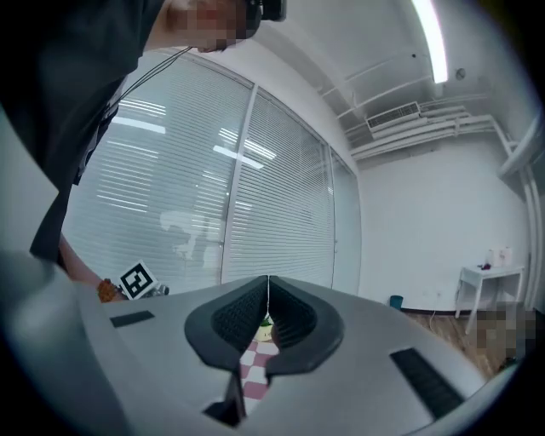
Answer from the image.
The range from the camera to the point at (188, 235) is 49.4 cm.
Between the point at (370, 280) and the point at (231, 128), the one that comes first in depth is the point at (231, 128).
The point at (243, 229) has a depth from the camera of 64.5 cm.
From the camera's viewpoint, the closer of the point at (200, 257) and the point at (375, 285) is the point at (200, 257).
The distance from the camera to the point at (186, 248) comes out to 48.4 cm.
The estimated distance from the point at (200, 257) to the point at (243, 229) is 24.4 cm.
The segment joining the point at (188, 235) and the point at (231, 128) has a length of 63.2 cm.
Taking depth into account, the point at (375, 285) and the point at (370, 280) are 11.7 cm apart.
